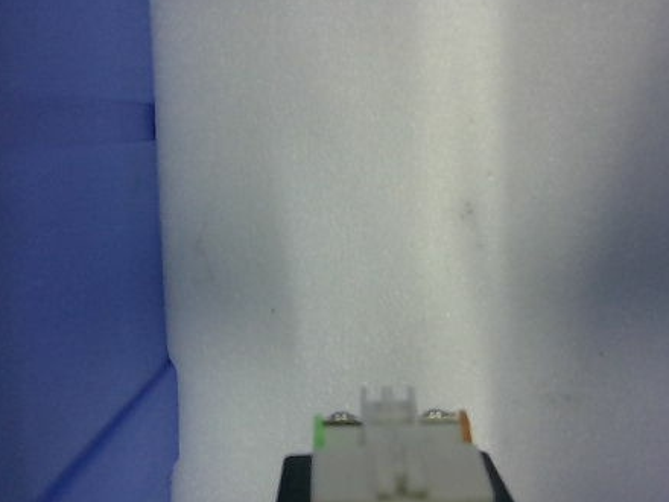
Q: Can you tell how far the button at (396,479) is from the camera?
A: Depth: 13.1 cm.
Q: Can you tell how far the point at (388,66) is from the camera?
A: Depth: 23.0 cm.
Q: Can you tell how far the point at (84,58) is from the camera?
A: Depth: 18.1 cm.
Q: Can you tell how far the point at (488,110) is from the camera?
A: Depth: 23.0 cm.
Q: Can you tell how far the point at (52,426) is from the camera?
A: Depth: 16.7 cm.
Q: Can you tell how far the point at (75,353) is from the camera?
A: Depth: 17.8 cm.
